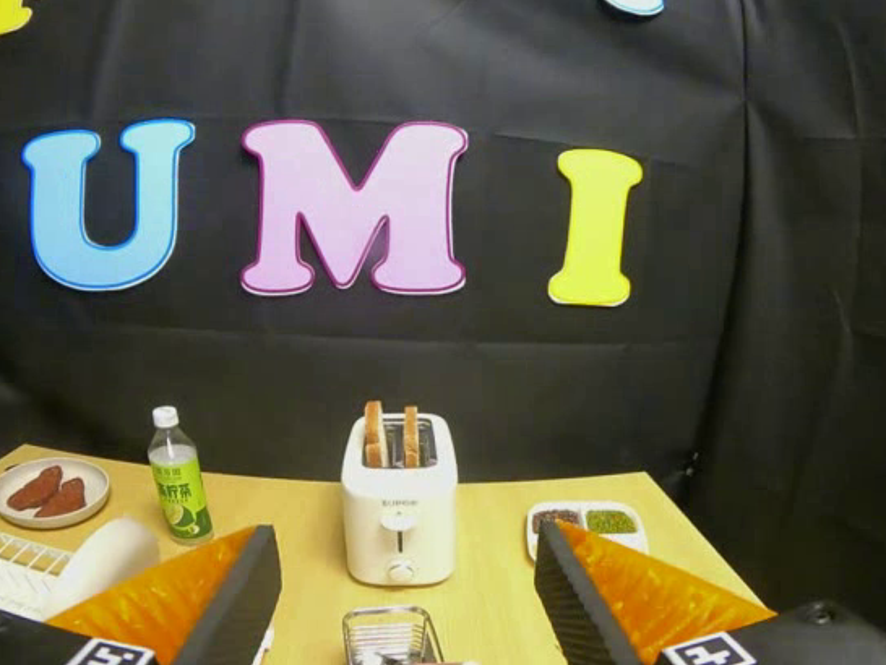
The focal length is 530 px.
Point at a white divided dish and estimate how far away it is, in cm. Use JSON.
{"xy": [638, 536], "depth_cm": 57.5}
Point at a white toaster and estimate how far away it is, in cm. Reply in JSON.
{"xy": [399, 500], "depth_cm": 48.3}
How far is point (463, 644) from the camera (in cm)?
42.2
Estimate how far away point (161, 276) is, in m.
0.76
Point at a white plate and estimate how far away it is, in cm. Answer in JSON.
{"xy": [25, 471], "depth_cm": 63.8}
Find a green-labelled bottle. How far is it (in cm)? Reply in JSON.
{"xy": [177, 463], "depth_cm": 54.3}
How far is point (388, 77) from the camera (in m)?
0.75
